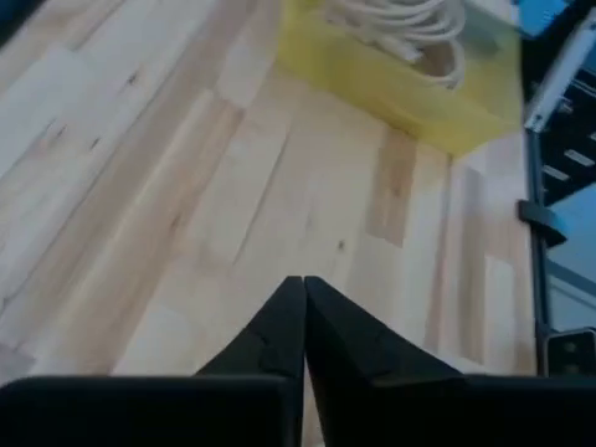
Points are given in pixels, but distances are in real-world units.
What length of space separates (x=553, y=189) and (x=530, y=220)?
13.83 inches

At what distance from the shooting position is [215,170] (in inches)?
13.23

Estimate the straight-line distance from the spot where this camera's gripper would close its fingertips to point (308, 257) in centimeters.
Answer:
22.0

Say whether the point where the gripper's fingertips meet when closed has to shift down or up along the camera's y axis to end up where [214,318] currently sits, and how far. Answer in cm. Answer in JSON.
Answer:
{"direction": "down", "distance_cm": 4.7}

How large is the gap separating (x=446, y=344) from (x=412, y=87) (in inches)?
9.54

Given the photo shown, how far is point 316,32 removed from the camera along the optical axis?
1.258 ft

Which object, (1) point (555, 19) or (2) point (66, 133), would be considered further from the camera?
(1) point (555, 19)

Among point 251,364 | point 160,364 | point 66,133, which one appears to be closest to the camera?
point 251,364

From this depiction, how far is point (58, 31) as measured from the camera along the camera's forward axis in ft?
1.129

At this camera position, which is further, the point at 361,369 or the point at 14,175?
the point at 14,175

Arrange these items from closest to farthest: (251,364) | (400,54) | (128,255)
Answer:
1. (251,364)
2. (128,255)
3. (400,54)

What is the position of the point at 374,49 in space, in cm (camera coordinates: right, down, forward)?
(7.3, -16.8, 39.4)

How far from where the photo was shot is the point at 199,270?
291 millimetres

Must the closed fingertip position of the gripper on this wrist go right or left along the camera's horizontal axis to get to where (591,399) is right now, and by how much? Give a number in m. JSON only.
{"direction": "right", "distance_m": 0.024}

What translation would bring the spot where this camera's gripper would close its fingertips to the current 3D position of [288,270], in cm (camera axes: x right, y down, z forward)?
(-1.0, 1.7, 20.8)

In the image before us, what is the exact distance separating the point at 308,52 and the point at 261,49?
0.191 ft

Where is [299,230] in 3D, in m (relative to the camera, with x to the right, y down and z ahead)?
(0.001, 0.006, 0.339)

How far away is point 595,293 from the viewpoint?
1.873 m

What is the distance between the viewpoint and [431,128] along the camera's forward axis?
43.7cm

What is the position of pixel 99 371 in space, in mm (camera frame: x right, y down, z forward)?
(-122, 92, 237)

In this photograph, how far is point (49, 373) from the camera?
227mm

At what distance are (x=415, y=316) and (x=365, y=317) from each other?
0.922 ft

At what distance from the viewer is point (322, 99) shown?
425mm

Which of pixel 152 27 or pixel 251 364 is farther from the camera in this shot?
pixel 152 27

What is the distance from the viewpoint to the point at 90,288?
0.842 feet

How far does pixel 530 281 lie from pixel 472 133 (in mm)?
158

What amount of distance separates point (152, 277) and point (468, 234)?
0.993 ft
